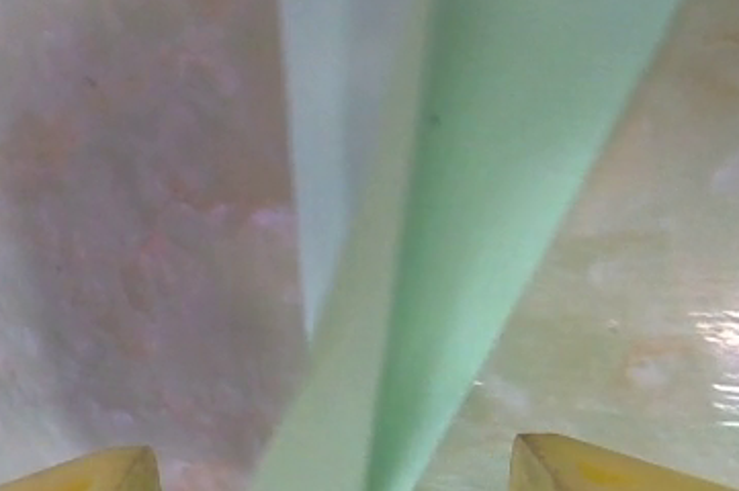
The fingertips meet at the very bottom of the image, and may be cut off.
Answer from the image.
offset to the paper located at 465,56, gripper frame: 2 centimetres right, 3 centimetres up, 7 centimetres forward
